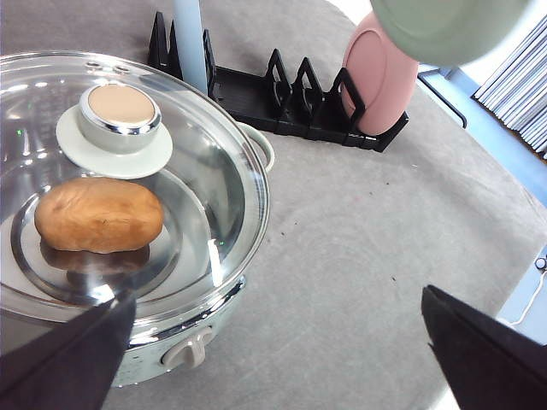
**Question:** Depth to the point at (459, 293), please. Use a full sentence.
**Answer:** In this image, the depth of the point at (459, 293) is roughly 22.1 inches.

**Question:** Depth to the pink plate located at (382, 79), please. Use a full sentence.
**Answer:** In this image, the depth of the pink plate located at (382, 79) is roughly 22.7 inches.

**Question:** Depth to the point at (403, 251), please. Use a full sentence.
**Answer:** In this image, the depth of the point at (403, 251) is roughly 22.3 inches.

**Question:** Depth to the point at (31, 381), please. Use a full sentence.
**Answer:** In this image, the depth of the point at (31, 381) is roughly 2.9 inches.

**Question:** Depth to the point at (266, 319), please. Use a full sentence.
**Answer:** In this image, the depth of the point at (266, 319) is roughly 16.2 inches.

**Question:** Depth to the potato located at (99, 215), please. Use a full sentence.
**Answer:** In this image, the depth of the potato located at (99, 215) is roughly 11.7 inches.

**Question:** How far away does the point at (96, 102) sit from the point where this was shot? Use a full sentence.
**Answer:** From the viewpoint of this photo, the point at (96, 102) is 9.3 inches away.

